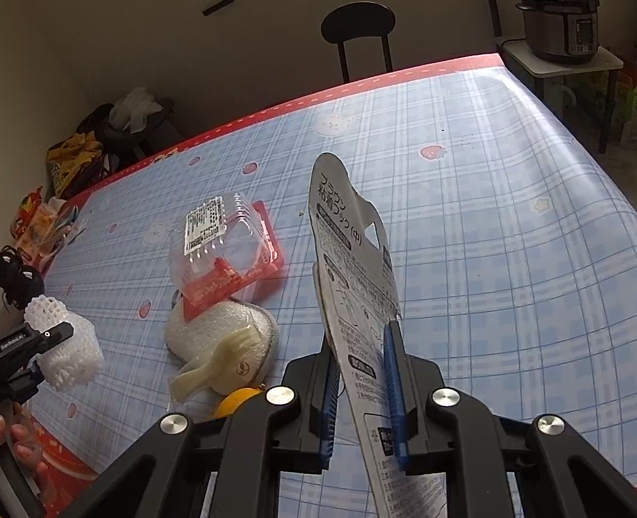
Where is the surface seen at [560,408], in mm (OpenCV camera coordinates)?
(152, 101, 170)

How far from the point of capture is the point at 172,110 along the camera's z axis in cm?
140.5

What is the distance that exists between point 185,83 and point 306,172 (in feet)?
4.018

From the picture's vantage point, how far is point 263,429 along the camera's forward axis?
0.068 m

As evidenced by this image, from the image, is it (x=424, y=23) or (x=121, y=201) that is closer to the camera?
(x=121, y=201)

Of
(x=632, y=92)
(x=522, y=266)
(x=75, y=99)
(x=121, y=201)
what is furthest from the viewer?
(x=75, y=99)

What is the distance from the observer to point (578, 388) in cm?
16.7

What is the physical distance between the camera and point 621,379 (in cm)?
14.5

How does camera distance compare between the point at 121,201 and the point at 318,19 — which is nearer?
the point at 121,201

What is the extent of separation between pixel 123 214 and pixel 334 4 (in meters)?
1.039

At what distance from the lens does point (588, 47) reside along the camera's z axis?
69.9 centimetres

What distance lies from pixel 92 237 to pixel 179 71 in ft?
3.136

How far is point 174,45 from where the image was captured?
1.160 m

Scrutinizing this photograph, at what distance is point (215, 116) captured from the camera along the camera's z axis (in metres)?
1.449

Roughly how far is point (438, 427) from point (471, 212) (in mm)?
267

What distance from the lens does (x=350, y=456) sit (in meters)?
0.225

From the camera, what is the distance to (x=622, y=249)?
17.8 cm

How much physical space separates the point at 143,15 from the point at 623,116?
2.007m

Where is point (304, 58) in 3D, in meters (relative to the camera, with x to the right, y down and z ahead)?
(-0.074, -0.795, 1.228)

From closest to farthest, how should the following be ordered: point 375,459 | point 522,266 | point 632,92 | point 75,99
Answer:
point 375,459, point 522,266, point 632,92, point 75,99

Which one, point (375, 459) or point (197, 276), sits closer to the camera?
point (375, 459)

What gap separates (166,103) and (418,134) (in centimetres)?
126.3

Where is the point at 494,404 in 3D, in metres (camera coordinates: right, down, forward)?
(0.116, 0.101, 0.201)
